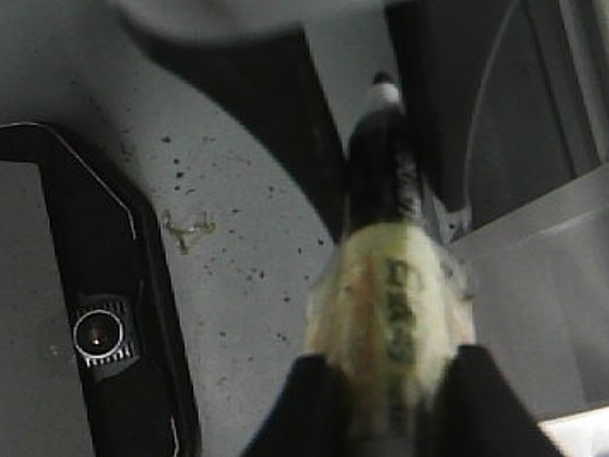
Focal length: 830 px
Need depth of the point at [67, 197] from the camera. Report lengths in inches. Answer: 37.0 in
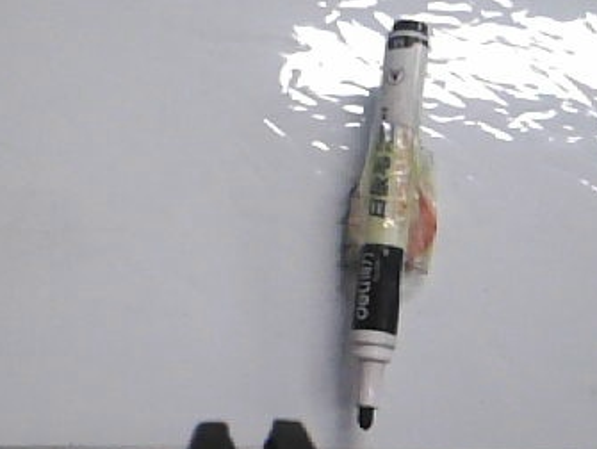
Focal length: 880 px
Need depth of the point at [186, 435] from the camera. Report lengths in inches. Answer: 11.2 in
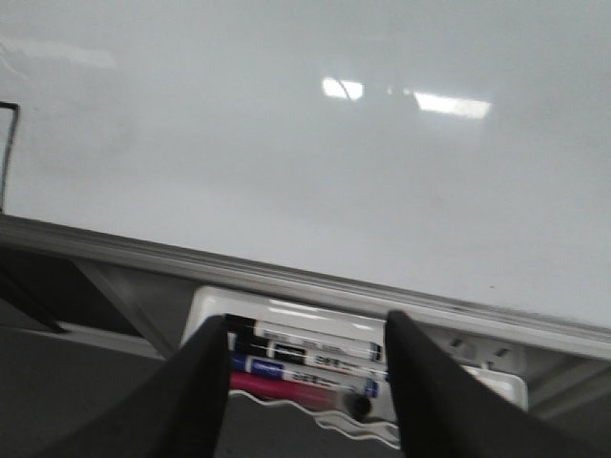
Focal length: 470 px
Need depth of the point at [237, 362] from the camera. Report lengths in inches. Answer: 15.9 in
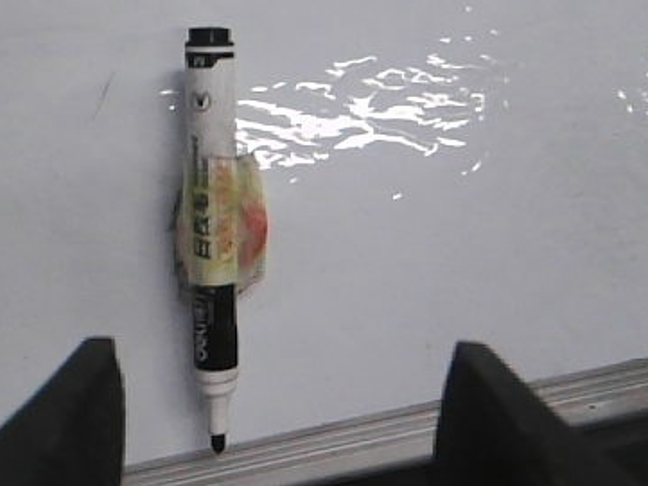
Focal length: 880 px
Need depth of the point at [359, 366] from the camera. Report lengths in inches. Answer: 12.3 in
